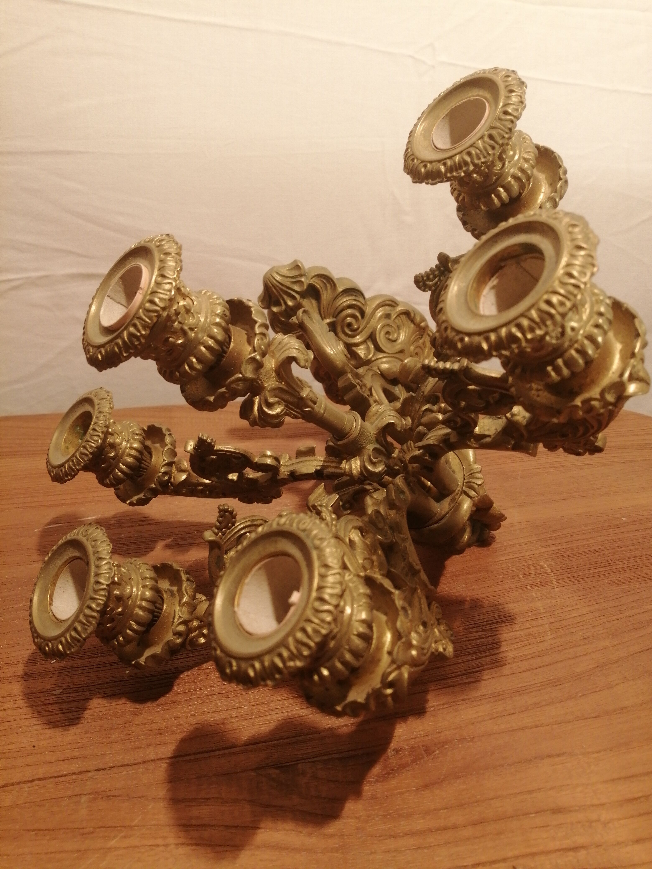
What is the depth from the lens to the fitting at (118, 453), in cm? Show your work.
Edges: (55, 429), (174, 465)
Physical size across the line of sight ≈ 6.6 cm
Size in pixels = √((174 − 55)² + (465 − 429)²) = 124 px
Focal length ≈ 650 px
Depth = focal length × physical size / size in pixels = 650 × 6.6 / 124 = 34.6 cm
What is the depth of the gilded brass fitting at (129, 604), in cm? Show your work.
Edges: (30, 600), (208, 600)
Physical size across the line of sight ≈ 7.5 cm
Size in pixels = 208 − 30 = 178 px
Depth = focal length × physical size / size in pixels = 650 × 7.5 / 178 = 27.4 cm
